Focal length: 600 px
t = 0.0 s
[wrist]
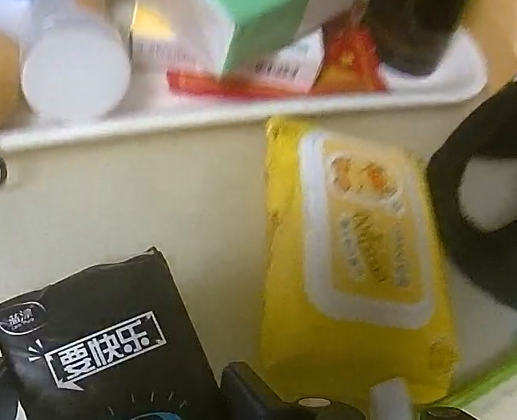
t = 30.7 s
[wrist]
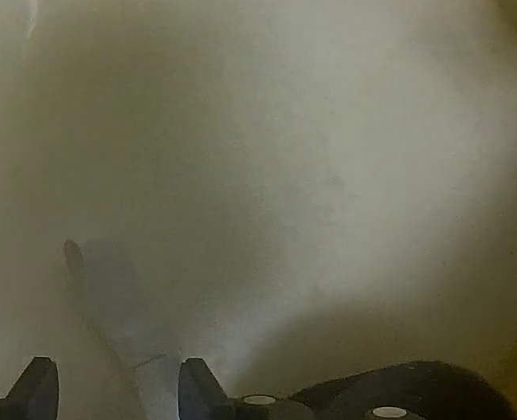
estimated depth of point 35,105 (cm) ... 19.5
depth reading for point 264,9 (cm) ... 26.1
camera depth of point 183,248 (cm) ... 20.3
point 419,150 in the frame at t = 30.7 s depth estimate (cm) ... 27.3
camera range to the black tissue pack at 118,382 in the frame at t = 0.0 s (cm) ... 13.3
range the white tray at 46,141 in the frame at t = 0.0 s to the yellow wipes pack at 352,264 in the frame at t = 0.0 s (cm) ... 15.7
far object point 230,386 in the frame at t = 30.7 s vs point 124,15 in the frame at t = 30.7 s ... point 124,15 in the frame at t = 30.7 s
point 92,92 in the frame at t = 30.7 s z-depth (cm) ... 20.7
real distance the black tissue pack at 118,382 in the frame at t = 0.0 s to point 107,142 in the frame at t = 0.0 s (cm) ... 19.2
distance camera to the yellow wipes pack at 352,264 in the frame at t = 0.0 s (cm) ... 24.4
